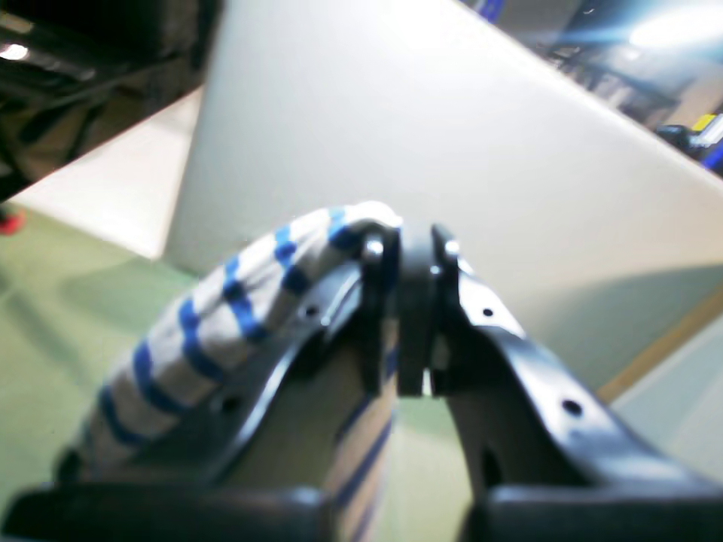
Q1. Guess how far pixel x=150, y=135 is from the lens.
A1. 862 mm.

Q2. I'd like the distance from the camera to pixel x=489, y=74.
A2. 426 mm.

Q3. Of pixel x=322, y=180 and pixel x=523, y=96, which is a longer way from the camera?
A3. Pixel x=322, y=180.

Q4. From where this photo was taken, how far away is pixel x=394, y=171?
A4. 499 mm.

